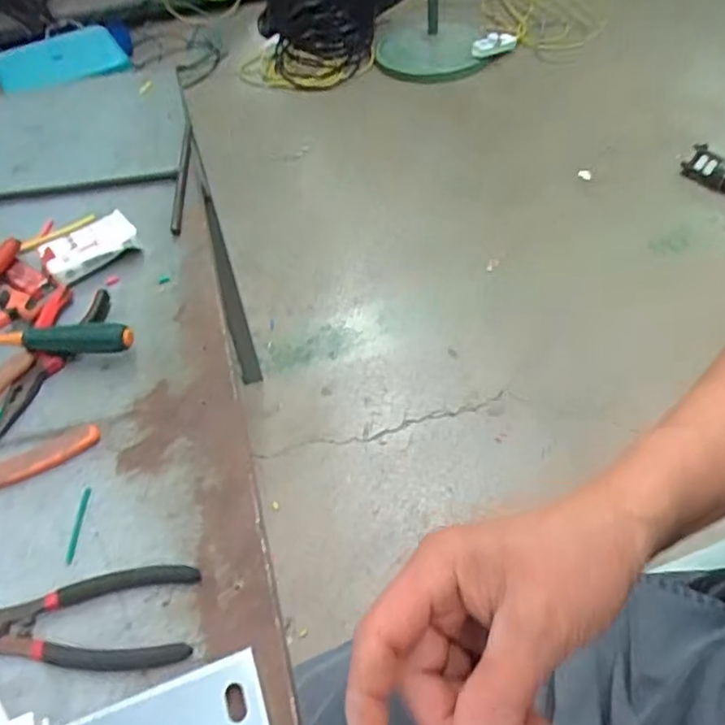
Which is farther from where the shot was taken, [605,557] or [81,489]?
[81,489]

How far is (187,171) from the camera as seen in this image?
661mm

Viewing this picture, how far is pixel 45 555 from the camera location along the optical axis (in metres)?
0.41

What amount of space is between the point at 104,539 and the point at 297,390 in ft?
2.75

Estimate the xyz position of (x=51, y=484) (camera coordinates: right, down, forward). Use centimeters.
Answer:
(-22.0, 8.6, 44.3)

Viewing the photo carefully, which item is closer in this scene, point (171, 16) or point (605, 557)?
point (605, 557)

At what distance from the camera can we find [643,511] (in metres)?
0.28

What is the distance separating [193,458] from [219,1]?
7.496ft

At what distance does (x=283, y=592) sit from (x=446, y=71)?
6.284 ft

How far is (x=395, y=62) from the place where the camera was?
2127 mm

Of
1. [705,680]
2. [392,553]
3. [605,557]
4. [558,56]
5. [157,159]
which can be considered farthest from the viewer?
[558,56]

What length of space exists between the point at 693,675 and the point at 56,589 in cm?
38.2

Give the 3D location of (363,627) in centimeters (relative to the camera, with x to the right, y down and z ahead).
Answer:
(0.1, 11.4, 26.9)

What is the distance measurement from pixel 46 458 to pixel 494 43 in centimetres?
224.9

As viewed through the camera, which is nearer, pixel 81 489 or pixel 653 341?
pixel 81 489

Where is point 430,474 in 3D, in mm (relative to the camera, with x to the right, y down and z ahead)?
(122, 200, 1123)

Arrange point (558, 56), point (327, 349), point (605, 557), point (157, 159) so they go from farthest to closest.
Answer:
point (558, 56), point (327, 349), point (157, 159), point (605, 557)

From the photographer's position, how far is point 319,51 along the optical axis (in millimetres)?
2057

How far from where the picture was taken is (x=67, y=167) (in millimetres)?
727

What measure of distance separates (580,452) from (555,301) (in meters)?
0.39

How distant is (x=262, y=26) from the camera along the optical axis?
2060mm

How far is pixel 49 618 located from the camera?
1.257 ft

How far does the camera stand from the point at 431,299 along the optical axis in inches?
55.58
